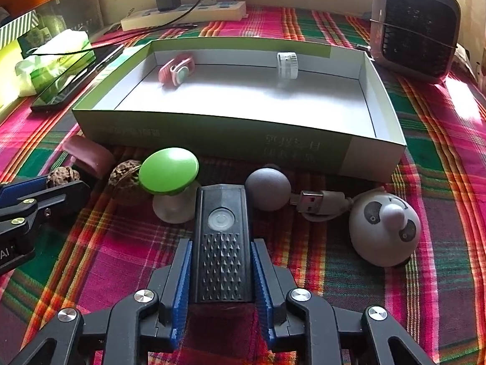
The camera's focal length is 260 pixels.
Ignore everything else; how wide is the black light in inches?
1.0 inches
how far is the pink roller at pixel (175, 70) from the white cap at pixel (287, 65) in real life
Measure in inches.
4.3 inches
